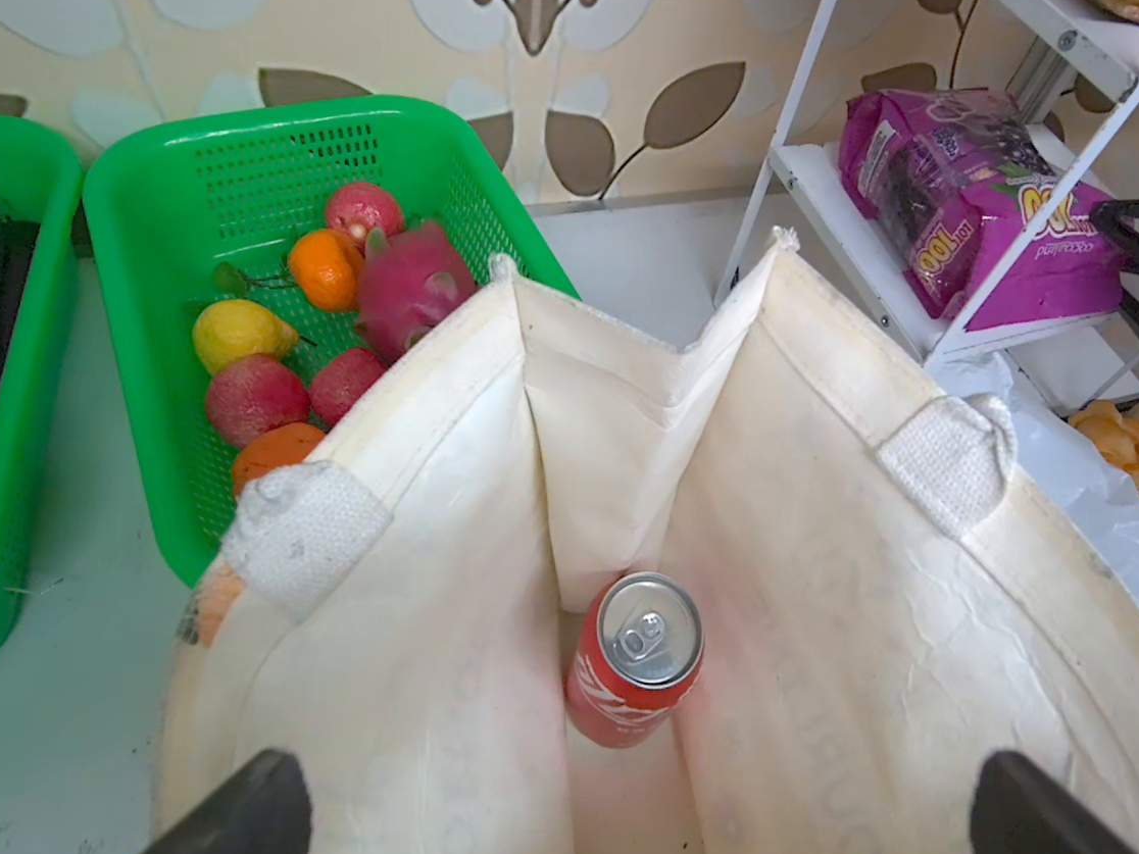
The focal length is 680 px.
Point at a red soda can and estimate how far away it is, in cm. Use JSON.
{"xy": [641, 639], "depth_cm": 33.3}
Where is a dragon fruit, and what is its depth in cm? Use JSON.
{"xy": [416, 282], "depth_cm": 45.9}
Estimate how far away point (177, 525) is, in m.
0.337
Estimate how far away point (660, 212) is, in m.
0.702
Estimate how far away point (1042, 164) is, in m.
0.428
